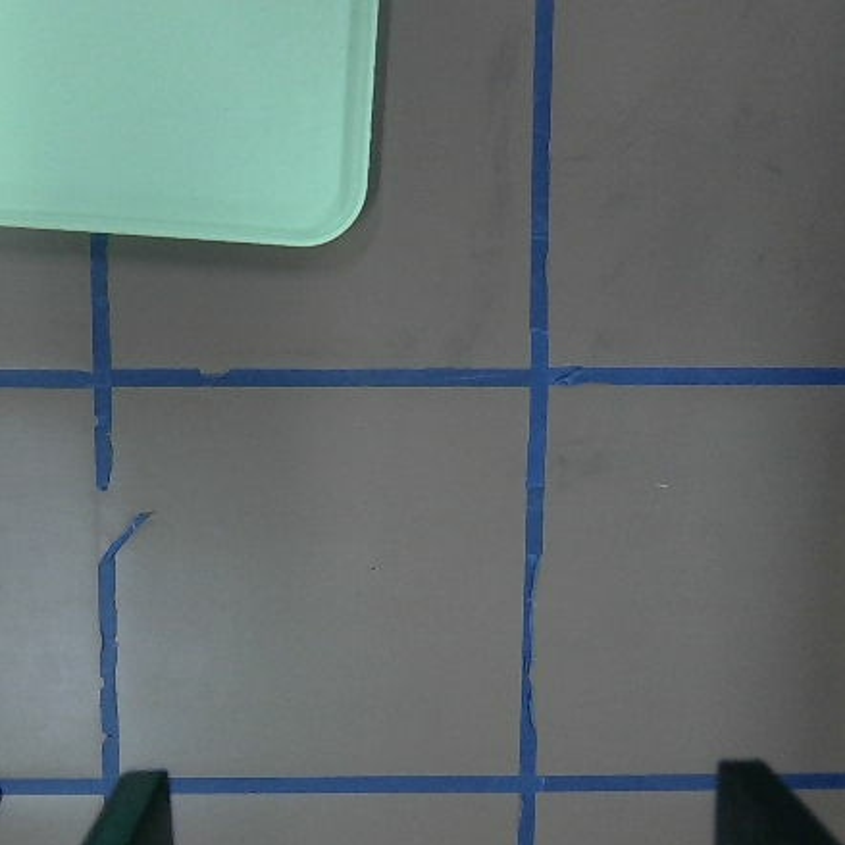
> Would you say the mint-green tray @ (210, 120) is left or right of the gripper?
left
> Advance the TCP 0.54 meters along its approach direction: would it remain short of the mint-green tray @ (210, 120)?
no
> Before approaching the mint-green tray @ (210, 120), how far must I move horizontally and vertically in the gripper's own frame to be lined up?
0.100 meters left / 0.206 meters up
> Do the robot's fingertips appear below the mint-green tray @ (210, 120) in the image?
yes
